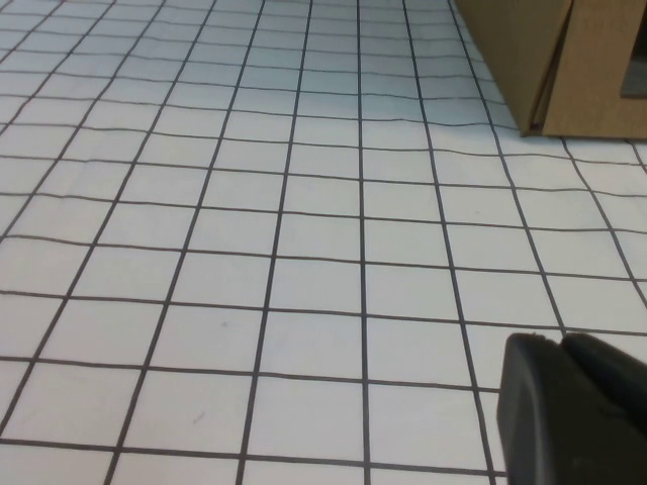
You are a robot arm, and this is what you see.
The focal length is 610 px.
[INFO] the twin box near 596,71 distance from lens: 39.7 cm
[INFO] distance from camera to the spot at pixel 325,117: 44.1 cm
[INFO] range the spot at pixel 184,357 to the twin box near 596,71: 31.2 cm
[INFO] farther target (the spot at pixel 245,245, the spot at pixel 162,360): the spot at pixel 245,245
